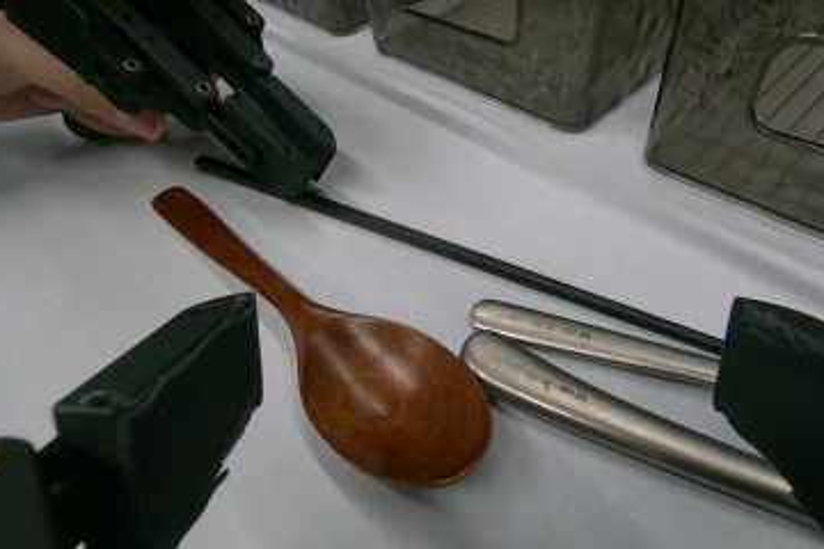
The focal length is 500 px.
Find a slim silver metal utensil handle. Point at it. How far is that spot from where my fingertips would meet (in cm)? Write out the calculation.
Where the fingertips would meet: at (475, 303), depth ≈ 11.2 cm
Slim silver metal utensil handle: at (543, 390), depth ≈ 14.0 cm
Ahead = object depth - fingertip depth = 14.0 - 11.2 = 2.8 cm
Right of the fingertips ≈ 2.1 cm
Down from the fingertips ≈ 2.6 cm
Straight-line distance = √(ahead² + right² + down²) = √(2.8² + 2.1² + 2.6²) = 4.4 cm
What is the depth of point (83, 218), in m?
0.224
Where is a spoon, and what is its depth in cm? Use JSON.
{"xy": [394, 401], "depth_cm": 12.4}
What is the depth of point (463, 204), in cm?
20.1
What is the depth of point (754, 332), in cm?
7.4
